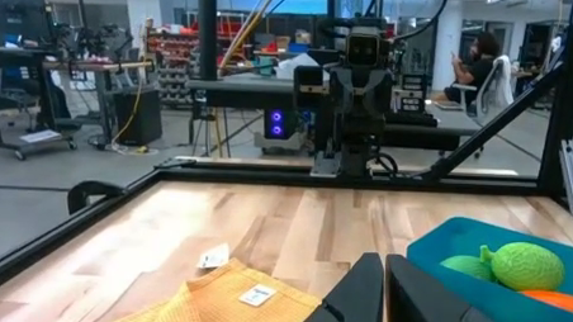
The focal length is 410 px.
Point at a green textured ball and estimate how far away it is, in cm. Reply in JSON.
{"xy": [526, 266], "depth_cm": 36.5}
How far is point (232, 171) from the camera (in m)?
0.771
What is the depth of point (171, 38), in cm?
445.0
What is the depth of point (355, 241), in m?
0.557
